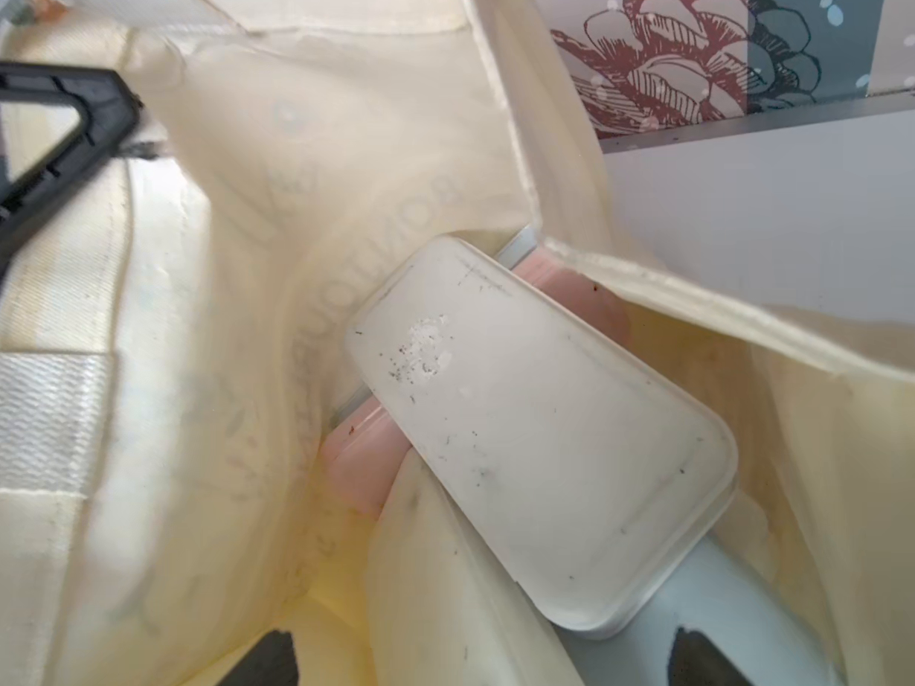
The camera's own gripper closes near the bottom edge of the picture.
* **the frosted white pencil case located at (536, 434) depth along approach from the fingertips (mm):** 107
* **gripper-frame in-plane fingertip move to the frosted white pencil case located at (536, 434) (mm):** right 21 and down 23
